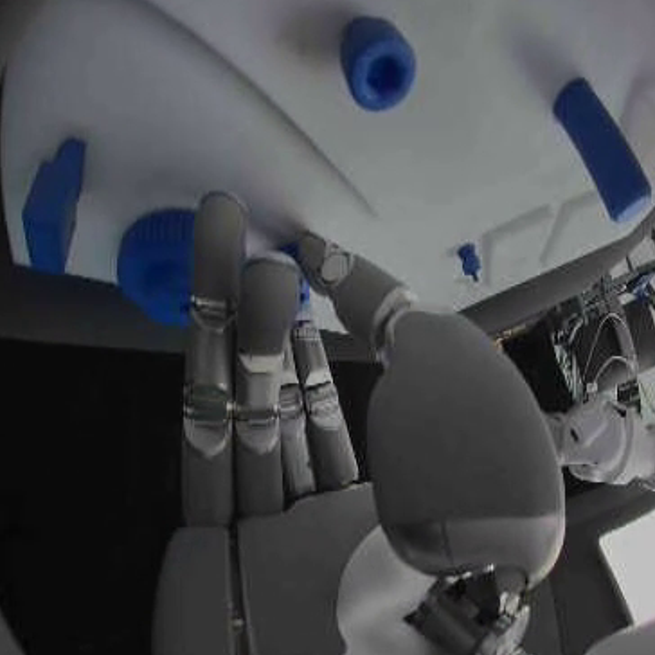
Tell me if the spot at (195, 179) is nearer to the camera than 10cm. Yes.
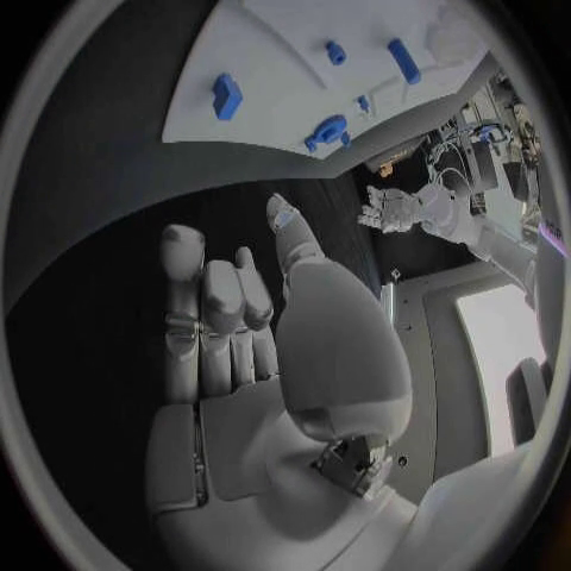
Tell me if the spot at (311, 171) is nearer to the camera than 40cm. No.
